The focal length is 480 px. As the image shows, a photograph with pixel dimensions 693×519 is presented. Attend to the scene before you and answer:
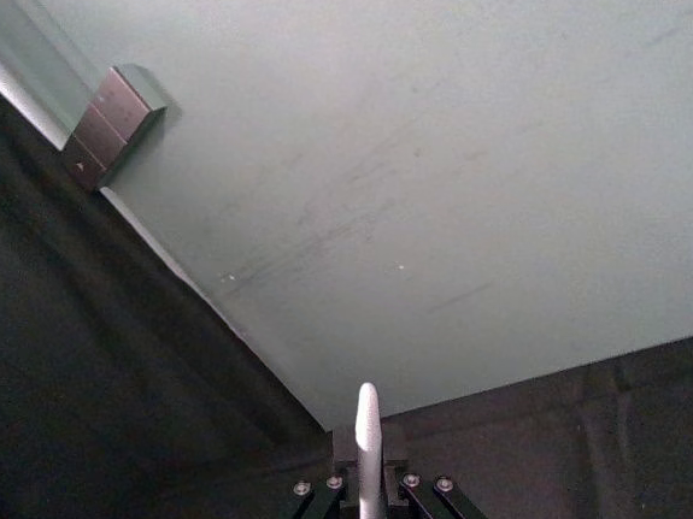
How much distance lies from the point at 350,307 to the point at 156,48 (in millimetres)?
528

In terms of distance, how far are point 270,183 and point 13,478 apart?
65.0cm

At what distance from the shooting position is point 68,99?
0.837 m

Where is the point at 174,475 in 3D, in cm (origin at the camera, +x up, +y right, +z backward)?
(-35.2, -28.1, -76.0)

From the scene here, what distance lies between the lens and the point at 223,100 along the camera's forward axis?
731 mm

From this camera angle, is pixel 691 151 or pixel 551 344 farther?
pixel 551 344

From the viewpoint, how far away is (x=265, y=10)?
0.637 metres

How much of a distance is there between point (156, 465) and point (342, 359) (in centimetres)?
41.8

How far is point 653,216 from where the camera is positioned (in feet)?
1.955

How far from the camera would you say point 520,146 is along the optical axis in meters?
0.611

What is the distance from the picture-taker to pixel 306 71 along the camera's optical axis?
66.1 cm

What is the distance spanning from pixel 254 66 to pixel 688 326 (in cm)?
70.7

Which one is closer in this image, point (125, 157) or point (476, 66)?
point (476, 66)

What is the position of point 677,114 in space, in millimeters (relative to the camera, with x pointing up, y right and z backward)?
(162, 370, -534)

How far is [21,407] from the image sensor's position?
79.4cm

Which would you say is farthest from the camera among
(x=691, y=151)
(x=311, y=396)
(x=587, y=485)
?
(x=311, y=396)

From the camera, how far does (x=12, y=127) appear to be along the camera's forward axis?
33.61 inches
